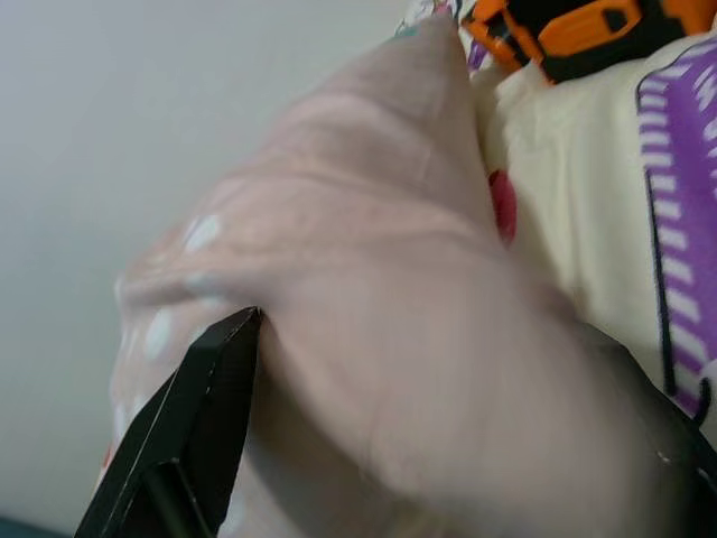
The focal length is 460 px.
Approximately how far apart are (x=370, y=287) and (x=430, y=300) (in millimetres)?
15

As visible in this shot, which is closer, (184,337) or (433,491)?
(433,491)

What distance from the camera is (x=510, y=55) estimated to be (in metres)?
0.338

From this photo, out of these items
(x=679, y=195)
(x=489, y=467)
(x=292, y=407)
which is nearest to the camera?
(x=489, y=467)

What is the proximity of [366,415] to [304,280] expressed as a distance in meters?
0.036

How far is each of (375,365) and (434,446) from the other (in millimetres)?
19

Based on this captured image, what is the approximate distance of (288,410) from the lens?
3.86 inches

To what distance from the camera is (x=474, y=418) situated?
0.076 metres

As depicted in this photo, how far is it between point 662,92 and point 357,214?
0.410 feet

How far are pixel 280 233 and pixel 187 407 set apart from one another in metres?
0.055

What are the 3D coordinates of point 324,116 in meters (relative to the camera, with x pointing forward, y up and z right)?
(0.178, 0.058, -0.013)

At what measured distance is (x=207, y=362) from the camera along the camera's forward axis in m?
0.086

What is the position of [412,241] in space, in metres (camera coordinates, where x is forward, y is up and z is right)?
(0.108, 0.005, 0.013)

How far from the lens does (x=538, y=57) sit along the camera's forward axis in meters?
0.290

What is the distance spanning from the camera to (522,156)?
0.226 m

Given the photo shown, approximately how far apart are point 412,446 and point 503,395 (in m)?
0.019

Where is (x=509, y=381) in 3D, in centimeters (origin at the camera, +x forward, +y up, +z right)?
(7.5, -1.9, 2.5)

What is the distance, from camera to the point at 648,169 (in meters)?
0.147

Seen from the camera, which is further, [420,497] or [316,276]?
[316,276]

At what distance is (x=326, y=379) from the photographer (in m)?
0.095

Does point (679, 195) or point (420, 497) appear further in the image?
point (679, 195)

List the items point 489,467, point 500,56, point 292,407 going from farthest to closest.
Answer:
point 500,56
point 292,407
point 489,467

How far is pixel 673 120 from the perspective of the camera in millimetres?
149
